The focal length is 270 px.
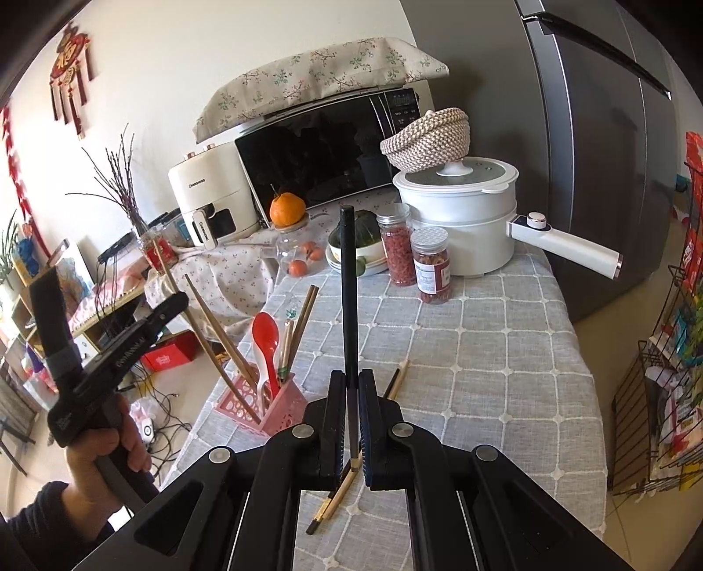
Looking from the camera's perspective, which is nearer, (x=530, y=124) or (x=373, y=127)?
(x=530, y=124)

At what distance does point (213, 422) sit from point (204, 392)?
59.7cm

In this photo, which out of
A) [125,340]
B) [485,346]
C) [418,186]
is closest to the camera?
[125,340]

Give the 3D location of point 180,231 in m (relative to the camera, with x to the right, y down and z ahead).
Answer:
(-0.560, -0.252, 0.723)

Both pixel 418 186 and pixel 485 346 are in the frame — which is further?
pixel 418 186

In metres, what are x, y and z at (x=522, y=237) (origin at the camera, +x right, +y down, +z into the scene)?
(0.278, -0.117, 0.373)

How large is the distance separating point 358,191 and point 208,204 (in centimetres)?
40.8

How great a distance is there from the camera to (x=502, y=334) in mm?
352

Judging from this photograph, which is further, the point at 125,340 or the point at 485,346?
the point at 485,346

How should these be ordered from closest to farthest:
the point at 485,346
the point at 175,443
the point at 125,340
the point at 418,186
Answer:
the point at 125,340 < the point at 485,346 < the point at 418,186 < the point at 175,443

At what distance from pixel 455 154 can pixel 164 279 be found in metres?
0.841

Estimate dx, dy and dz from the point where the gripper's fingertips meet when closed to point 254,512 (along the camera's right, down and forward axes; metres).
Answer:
(-0.022, 0.006, -0.088)

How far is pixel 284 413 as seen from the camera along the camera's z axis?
0.274m

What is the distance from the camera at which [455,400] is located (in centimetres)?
30.6

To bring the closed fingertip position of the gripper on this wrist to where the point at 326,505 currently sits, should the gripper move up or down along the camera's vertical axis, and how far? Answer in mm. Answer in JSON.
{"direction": "down", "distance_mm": 180}

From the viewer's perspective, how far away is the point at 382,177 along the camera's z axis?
621 mm

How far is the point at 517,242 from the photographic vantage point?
0.493 m

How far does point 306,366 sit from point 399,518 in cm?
26.6

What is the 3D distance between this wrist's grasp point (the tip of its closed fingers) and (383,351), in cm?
27.5

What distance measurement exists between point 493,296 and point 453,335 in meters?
0.107

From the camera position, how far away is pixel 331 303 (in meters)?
0.519

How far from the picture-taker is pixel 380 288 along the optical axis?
1.686 ft

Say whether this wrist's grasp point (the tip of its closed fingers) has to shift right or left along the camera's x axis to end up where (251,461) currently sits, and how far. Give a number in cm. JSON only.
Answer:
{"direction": "left", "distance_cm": 3.0}

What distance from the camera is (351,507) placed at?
23.6 centimetres

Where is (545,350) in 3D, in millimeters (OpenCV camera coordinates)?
(269, 58, 307)

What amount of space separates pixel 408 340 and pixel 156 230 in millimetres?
834

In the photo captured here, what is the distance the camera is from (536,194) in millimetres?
471
